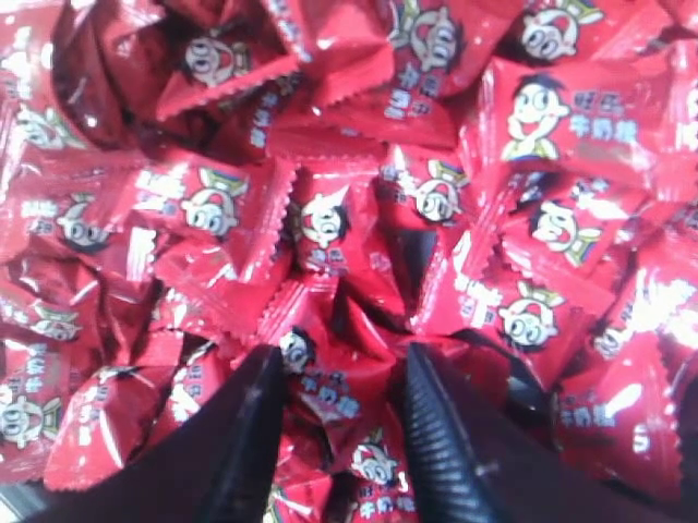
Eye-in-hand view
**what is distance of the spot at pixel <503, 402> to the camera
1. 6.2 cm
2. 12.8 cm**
2

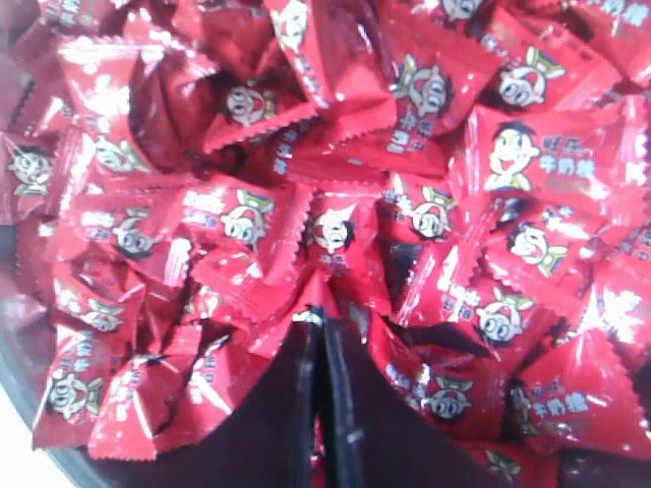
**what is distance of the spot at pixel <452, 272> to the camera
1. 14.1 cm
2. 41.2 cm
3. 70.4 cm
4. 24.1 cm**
1

